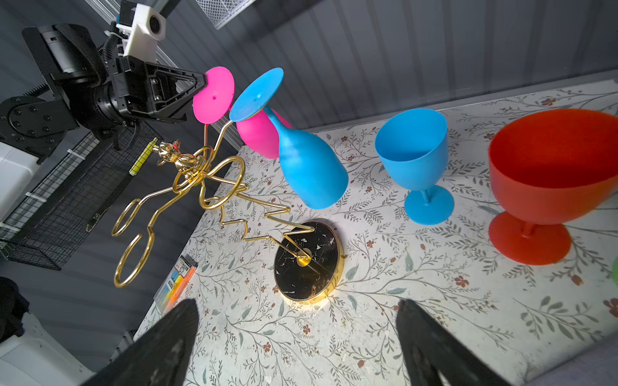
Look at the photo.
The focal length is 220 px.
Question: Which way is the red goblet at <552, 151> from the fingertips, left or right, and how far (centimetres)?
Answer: 25.9 cm right.

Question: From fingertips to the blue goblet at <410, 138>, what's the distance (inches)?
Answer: About 11.8 in.

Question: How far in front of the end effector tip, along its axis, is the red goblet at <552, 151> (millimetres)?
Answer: About 145 mm.

